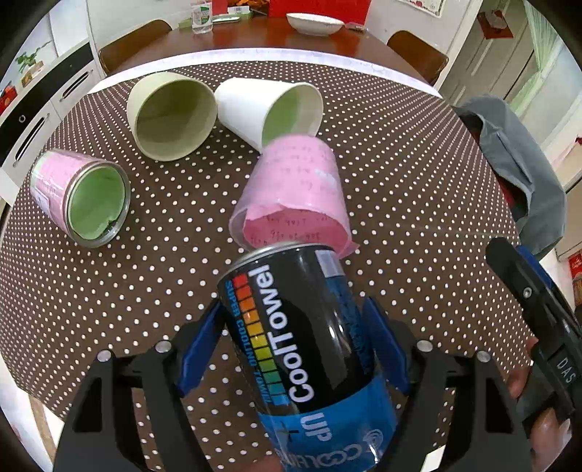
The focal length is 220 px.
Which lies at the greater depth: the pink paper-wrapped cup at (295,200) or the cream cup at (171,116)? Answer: The more distant is the cream cup.
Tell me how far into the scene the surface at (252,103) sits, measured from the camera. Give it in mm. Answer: Around 143 millimeters.
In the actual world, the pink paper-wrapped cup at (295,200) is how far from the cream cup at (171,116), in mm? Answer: Roughly 197 millimeters in a straight line.
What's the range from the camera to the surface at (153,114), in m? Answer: Close to 0.184 meters.
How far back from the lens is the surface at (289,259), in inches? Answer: Its depth is about 3.6 inches.
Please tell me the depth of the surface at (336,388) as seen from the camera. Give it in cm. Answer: It's roughly 7.2 centimeters from the lens.
